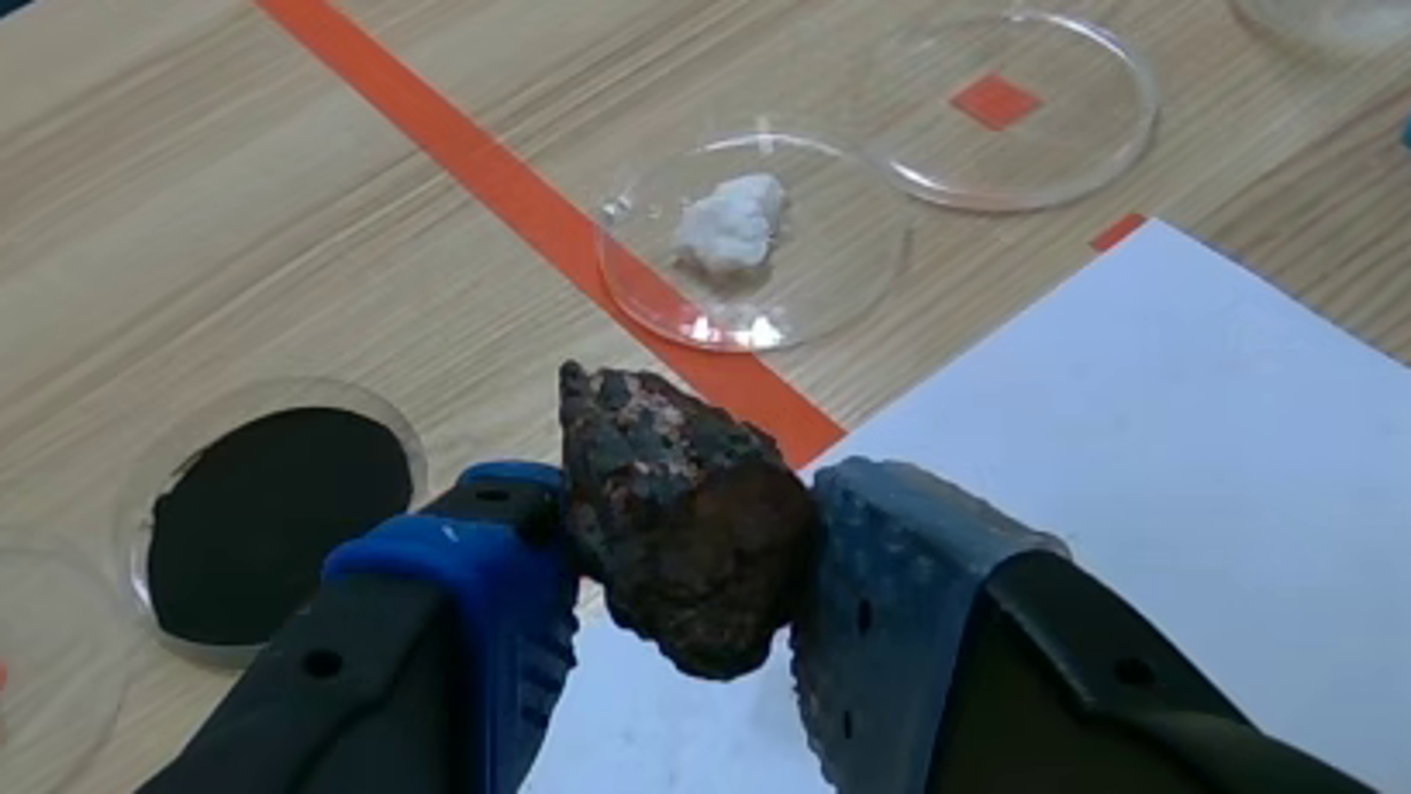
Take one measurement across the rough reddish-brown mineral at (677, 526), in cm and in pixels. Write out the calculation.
True size ≈ 2.8 cm
Endpoints: (568, 468), (799, 592)
Apparent size = √((799 - 568)² + (592 - 468)²) = 262 px
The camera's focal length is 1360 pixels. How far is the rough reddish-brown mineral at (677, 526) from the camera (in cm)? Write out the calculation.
Distance = focal length · true size / apparent size = 1360 · 2.8 / 262 = 14.5 cm
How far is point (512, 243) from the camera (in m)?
0.418
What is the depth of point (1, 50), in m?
0.525
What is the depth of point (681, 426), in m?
0.143
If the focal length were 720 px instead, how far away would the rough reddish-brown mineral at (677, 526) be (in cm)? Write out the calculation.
Distance = focal length · true size / apparent size = 720 · 2.8 / 262 = 7.7 cm
